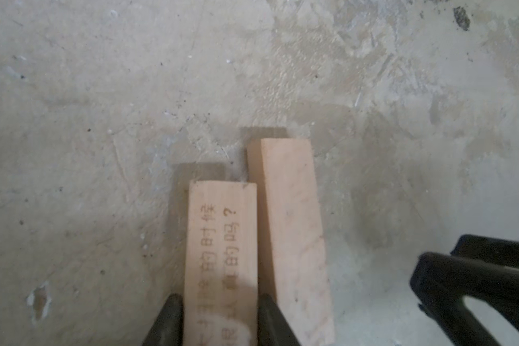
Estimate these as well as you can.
The end-effector-frame vertical offset from the gripper line to the printed plank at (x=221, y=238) comes out to 2 cm up.
The estimated depth of the printed plank from the camera is 9 cm.
